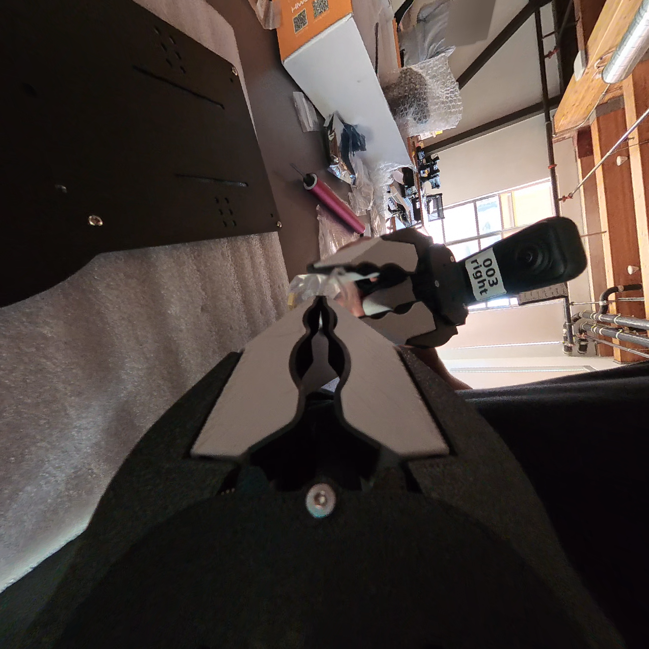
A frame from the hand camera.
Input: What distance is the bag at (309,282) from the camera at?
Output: 0.161m
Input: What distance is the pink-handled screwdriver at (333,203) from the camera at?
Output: 0.363m
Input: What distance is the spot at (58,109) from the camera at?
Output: 0.118m
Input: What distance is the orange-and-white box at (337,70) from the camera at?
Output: 0.319m
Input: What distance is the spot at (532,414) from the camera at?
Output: 0.216m
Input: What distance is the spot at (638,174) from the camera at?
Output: 3.262m
